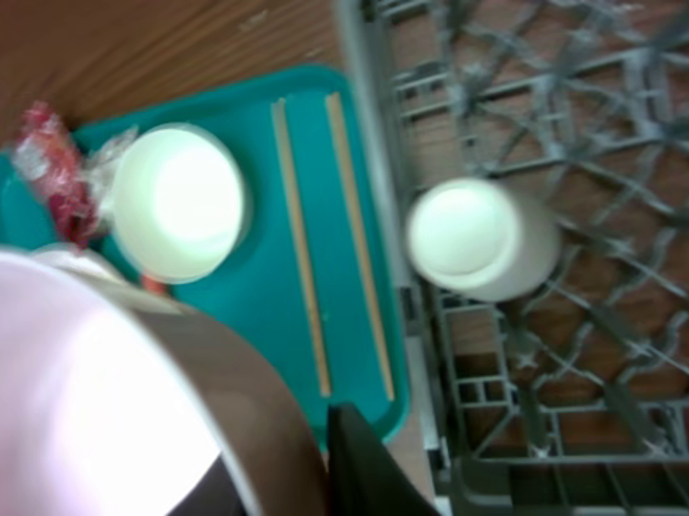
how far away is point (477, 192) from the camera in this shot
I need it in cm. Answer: 23.7 cm
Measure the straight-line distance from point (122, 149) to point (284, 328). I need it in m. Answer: 0.206 m
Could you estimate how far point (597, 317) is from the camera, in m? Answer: 0.322 m
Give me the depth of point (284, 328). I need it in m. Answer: 0.391 m
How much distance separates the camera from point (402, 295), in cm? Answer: 26.6 cm
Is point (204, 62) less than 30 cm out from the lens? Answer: No
